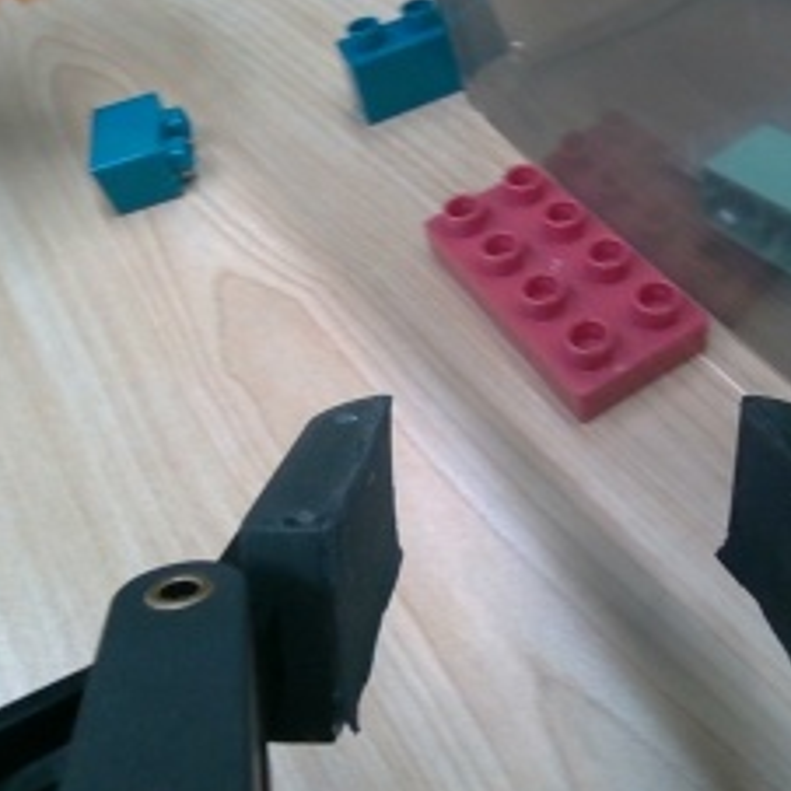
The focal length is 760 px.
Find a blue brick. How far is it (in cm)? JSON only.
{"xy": [141, 166], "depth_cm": 20.2}
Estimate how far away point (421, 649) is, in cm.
12.7
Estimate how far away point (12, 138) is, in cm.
24.5
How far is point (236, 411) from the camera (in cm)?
16.3
